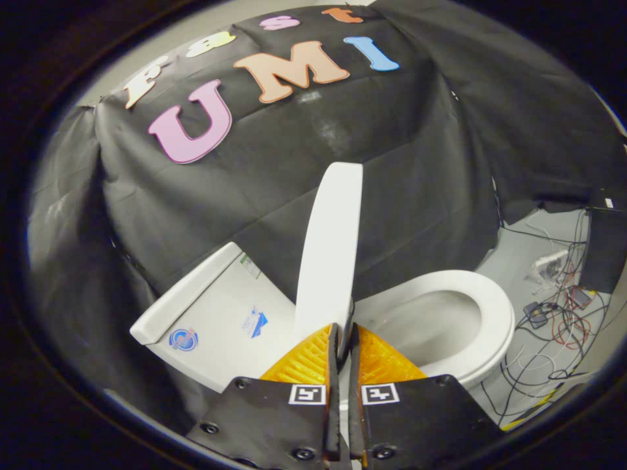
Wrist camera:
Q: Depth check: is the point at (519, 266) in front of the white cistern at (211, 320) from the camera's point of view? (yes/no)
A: No
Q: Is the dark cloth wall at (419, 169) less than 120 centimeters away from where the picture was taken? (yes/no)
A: Yes
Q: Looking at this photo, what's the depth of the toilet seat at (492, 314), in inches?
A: 9.0 inches
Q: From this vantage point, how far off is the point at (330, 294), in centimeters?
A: 13.4 centimeters
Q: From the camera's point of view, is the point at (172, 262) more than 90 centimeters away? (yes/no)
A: No
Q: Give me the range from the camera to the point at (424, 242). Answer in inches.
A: 28.5 inches
